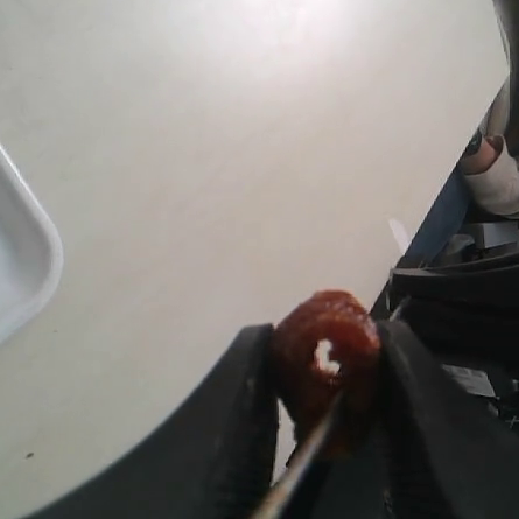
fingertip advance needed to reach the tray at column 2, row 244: 143 mm
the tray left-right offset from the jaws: 145 mm left
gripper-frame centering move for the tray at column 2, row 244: 145 mm left, 35 mm down
